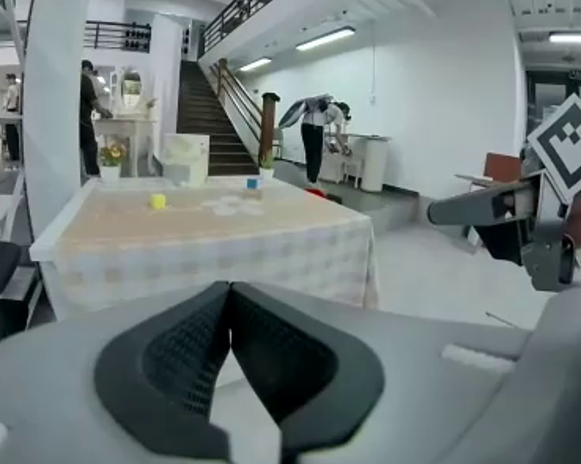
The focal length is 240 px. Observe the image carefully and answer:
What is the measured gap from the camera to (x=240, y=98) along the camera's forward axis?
4000 millimetres

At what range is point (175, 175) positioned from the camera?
2.453 feet

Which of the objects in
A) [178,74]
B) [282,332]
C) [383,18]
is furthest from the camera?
[383,18]

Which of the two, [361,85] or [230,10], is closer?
[361,85]

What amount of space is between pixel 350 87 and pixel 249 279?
12.856 ft

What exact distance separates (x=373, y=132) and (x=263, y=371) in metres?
3.86

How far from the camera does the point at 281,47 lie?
386.6 centimetres

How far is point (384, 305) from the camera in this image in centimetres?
162.0

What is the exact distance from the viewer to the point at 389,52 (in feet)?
9.28

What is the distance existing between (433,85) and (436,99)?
189 millimetres

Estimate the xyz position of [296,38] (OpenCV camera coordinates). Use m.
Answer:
(0.309, -3.510, 3.519)

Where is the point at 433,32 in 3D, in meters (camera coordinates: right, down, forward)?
(2.059, -2.377, 2.305)

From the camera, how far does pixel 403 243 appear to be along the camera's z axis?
258.1 centimetres

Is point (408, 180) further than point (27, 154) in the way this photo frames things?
Yes

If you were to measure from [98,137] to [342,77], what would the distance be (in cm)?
386.7

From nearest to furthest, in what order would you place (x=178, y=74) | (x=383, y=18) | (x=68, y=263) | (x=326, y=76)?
1. (x=68, y=263)
2. (x=178, y=74)
3. (x=383, y=18)
4. (x=326, y=76)

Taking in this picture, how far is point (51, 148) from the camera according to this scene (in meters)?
0.63

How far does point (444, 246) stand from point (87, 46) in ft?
25.08

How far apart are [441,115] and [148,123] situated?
382.1 cm

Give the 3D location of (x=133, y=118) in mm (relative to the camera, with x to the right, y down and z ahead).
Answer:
(-1889, -1328, 2222)

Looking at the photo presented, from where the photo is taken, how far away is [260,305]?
0.308ft

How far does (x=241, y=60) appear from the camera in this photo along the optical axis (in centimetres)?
447.6
